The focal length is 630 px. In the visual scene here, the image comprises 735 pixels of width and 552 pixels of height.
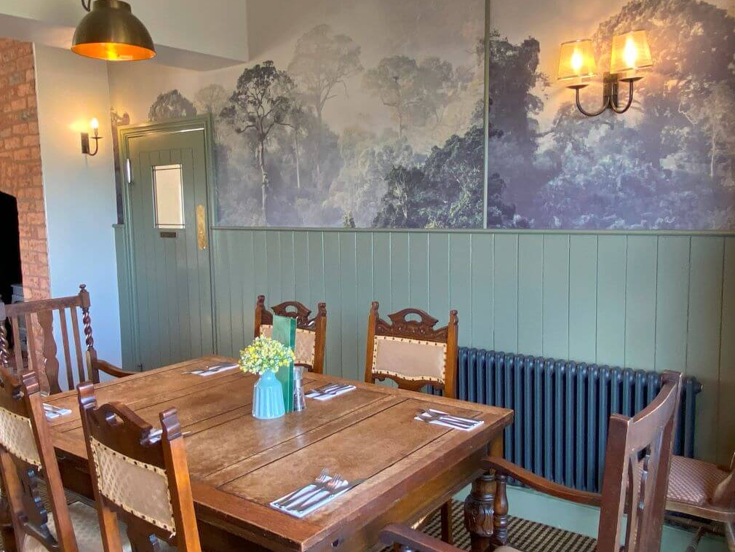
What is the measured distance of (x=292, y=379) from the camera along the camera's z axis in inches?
84.0

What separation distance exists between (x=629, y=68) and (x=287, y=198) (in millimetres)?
2057

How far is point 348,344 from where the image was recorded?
3.59m

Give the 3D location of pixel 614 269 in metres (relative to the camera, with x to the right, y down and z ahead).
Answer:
(1.06, -0.03, 2.72)

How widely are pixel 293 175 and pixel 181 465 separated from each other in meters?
2.70

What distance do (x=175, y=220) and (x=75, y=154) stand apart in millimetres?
917

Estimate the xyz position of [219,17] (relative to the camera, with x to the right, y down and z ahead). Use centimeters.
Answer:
(-90, -156, 374)

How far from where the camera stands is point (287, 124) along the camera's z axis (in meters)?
3.78

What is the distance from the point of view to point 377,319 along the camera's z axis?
2762 mm

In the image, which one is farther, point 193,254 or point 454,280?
point 193,254

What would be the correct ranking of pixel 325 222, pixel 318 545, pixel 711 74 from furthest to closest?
pixel 325 222, pixel 711 74, pixel 318 545

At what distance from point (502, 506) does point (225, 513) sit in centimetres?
99

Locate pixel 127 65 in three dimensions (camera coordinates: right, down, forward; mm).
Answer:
(-1782, -1560, 4571)

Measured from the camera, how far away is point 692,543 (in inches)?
93.9

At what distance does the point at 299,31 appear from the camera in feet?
12.0

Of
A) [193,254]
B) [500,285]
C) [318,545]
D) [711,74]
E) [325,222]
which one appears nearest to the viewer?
[318,545]

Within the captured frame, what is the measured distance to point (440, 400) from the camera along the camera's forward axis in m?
2.28

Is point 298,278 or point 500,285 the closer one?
point 500,285

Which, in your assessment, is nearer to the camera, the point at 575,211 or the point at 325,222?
the point at 575,211

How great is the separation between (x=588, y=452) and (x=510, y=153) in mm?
1385

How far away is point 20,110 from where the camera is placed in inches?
174

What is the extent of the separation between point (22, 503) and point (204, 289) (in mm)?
2590

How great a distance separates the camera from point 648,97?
2.60 meters
